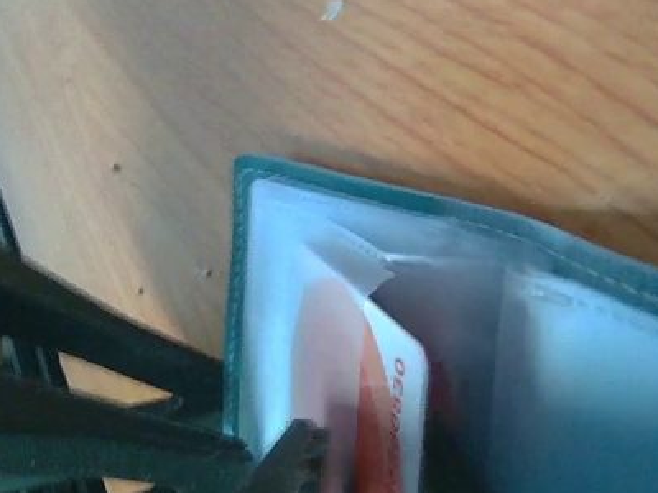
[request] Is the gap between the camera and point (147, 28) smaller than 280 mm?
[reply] Yes.
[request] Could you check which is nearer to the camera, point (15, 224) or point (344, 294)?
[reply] Pretty sure it's point (344, 294).
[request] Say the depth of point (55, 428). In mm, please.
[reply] 112 mm.
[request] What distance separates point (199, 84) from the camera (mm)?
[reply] The camera is 169 mm from point (199, 84).
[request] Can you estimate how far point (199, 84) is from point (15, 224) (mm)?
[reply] About 255 mm apart.
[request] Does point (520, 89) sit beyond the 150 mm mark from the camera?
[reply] No.
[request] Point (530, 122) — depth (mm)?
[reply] I'd estimate 86 mm.
